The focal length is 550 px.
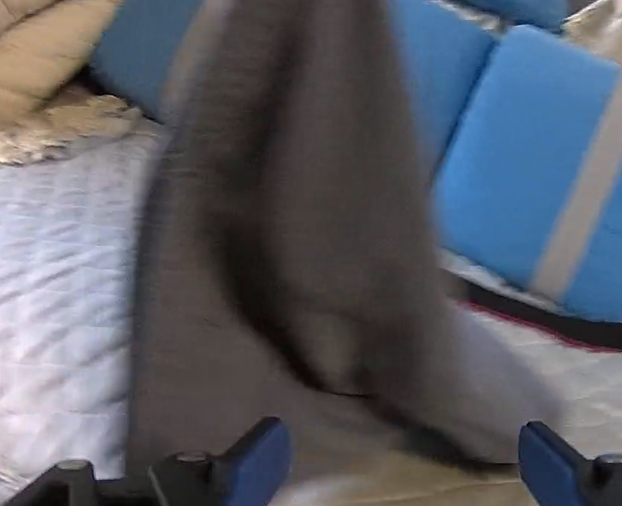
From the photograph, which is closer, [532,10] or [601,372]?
[601,372]

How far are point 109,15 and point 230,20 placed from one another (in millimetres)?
743

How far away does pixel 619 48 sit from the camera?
0.677m

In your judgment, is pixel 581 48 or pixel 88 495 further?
pixel 581 48

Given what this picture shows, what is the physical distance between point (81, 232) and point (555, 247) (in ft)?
1.763

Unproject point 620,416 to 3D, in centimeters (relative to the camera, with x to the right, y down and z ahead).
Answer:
(29.5, 15.6, 45.3)

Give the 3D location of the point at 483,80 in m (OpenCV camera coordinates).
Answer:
(0.224, -0.236, 0.691)

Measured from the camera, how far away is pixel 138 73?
0.804 meters

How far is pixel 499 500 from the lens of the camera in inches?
13.15

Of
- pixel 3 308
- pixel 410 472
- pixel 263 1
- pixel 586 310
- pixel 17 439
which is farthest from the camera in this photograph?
pixel 586 310

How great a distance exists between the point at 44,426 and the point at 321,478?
17.9cm

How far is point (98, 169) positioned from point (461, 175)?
465mm

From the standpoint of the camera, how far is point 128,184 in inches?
25.71

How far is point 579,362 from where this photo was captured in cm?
53.1

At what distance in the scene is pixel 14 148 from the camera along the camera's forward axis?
62.0cm

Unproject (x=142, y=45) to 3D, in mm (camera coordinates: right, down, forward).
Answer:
(-273, -323, 795)

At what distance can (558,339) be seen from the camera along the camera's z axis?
565 mm

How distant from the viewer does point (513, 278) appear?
0.655 metres

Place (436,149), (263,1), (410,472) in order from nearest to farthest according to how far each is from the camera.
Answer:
(263,1) → (410,472) → (436,149)

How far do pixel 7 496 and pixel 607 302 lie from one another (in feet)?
2.101

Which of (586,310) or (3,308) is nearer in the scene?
(3,308)

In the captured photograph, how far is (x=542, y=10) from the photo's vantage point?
70.6cm

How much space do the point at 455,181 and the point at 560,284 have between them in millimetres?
188
